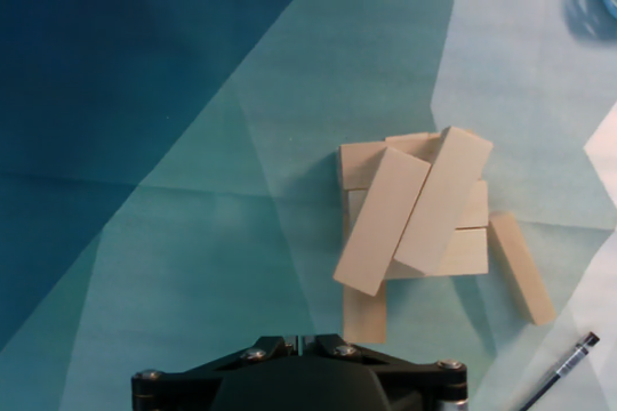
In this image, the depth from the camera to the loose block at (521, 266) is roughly 33cm.
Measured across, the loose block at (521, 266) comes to 2cm.
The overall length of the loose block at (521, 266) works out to 8cm.
